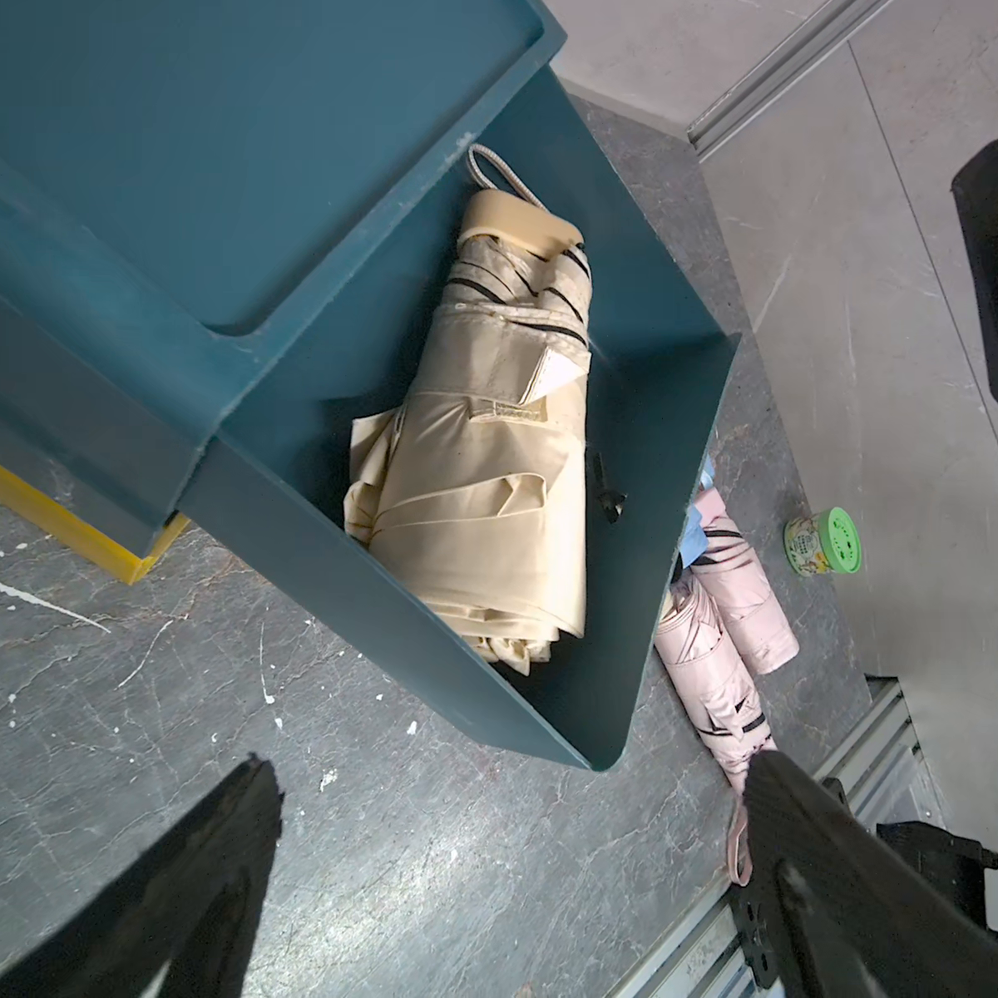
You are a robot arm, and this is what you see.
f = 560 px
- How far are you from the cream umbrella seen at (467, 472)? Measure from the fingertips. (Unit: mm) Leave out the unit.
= 87
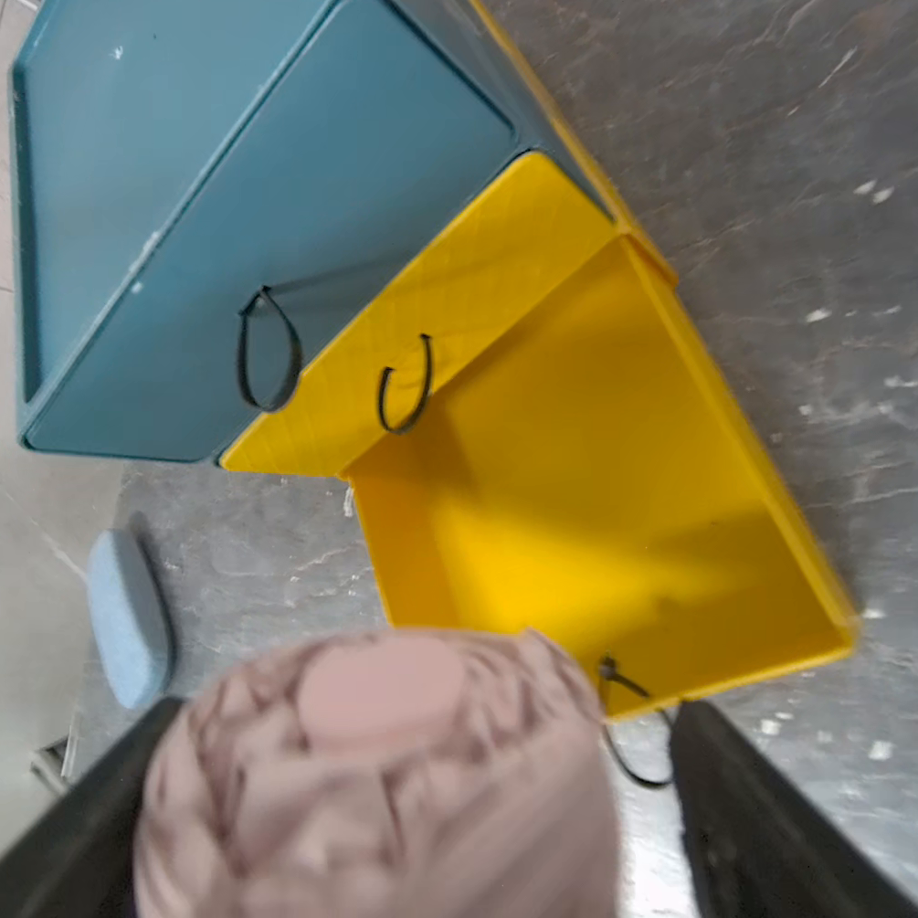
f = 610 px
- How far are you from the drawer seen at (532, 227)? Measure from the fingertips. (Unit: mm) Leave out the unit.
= 165
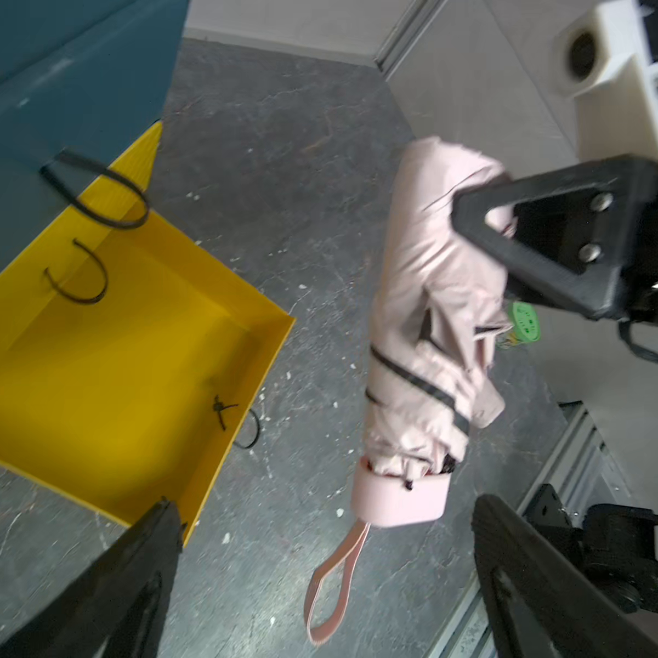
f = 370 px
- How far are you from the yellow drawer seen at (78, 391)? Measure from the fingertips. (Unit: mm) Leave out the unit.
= 266
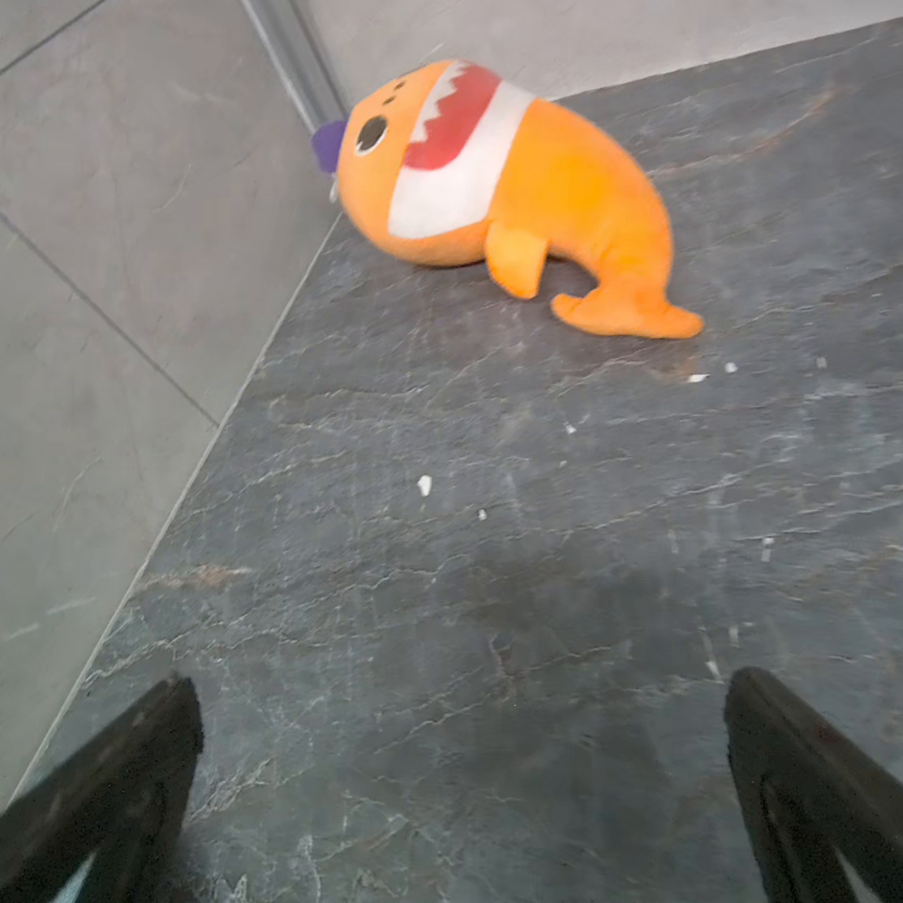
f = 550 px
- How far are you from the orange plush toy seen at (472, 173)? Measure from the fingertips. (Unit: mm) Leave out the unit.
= 246
